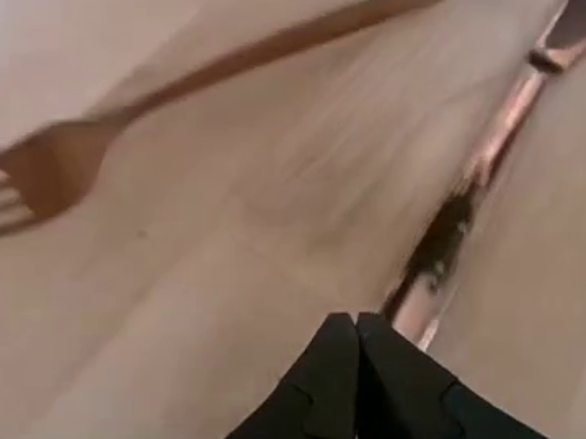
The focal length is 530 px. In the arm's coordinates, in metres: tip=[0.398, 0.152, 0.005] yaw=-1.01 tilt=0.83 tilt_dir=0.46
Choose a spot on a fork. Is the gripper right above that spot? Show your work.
Fork: at (31, 180)
Where the gripper would land: (353, 350)
Error right in the image: about -0.076 m
Error up in the image: about 0.038 m
Image right, in the arm's axes = (cos(yaw), sin(yaw)) = (cos(-1.01), sin(-1.01)) = (0.532, -0.847)
Image up, in the arm's axes = (-sin(yaw), cos(yaw)) = (0.847, 0.532)
Move = error right * image right + error up * image up = -0.076 * (0.532, -0.847) + 0.038 * (0.847, 0.532) = (-0.008, 0.085) m
Goal = tip + move = (0.398, 0.152) + (-0.008, 0.085) = (0.390, 0.237) m
Distance to move = sqrt((-0.008)^2 + 0.085^2) = 0.085 m
Lined up (within 0.02 m)? 0.085 >= 0.02, so no
